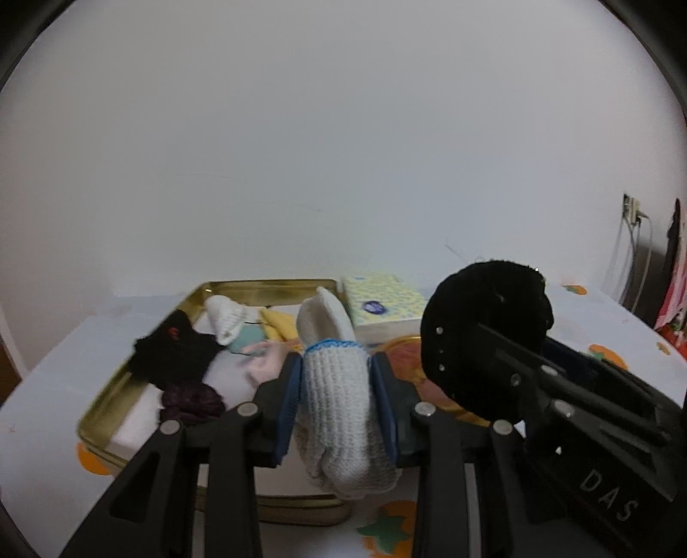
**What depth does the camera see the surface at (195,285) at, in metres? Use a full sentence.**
The distance between the lens and the surface at (195,285) is 0.412 m.

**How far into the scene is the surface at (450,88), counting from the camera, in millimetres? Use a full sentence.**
The range from the camera to the surface at (450,88) is 294 mm.

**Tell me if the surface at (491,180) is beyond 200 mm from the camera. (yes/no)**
Yes.

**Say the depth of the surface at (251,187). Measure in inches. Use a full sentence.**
The camera is separated from the surface at (251,187) by 13.9 in.

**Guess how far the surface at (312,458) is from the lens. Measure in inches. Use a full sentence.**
The surface at (312,458) appears at a camera distance of 3.4 in.

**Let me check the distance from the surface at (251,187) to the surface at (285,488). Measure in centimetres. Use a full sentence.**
The distance from the surface at (251,187) to the surface at (285,488) is 37.1 cm.

